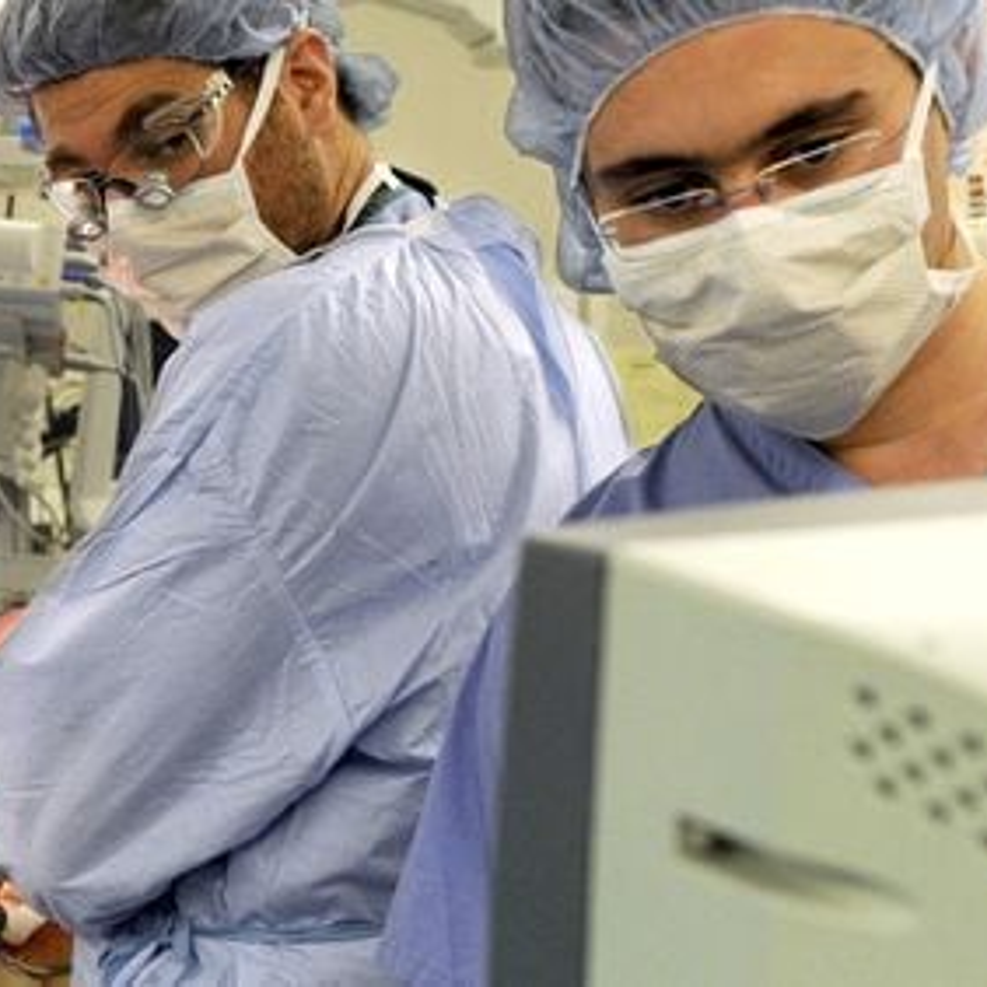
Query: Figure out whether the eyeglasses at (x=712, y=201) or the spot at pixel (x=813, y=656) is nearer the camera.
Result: The spot at pixel (x=813, y=656).
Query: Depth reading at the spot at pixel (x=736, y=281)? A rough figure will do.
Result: About 133 cm.
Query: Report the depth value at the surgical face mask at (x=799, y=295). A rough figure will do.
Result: About 133 cm.
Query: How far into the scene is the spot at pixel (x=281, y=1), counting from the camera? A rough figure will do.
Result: About 172 cm.
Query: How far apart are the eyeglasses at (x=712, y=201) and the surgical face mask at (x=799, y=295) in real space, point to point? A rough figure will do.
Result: About 6 cm.
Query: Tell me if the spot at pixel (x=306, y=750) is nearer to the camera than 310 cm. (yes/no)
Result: Yes.
